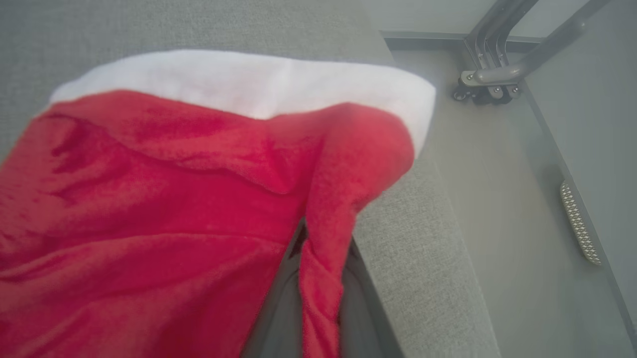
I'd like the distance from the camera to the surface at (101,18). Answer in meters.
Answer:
Close to 0.134 metres.
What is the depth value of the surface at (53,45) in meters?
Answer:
I'd estimate 0.124 metres.
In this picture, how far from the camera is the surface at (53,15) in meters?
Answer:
It's about 0.130 metres away.
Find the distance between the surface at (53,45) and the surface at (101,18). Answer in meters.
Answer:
roughly 0.030 metres
